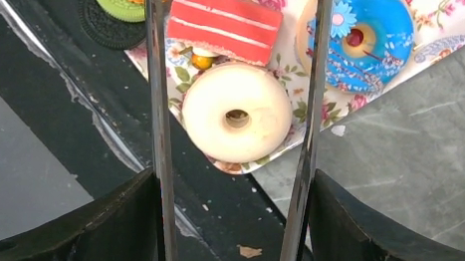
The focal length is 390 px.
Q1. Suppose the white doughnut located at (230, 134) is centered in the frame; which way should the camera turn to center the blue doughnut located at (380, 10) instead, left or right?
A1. right

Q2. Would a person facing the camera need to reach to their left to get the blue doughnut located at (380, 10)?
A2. yes

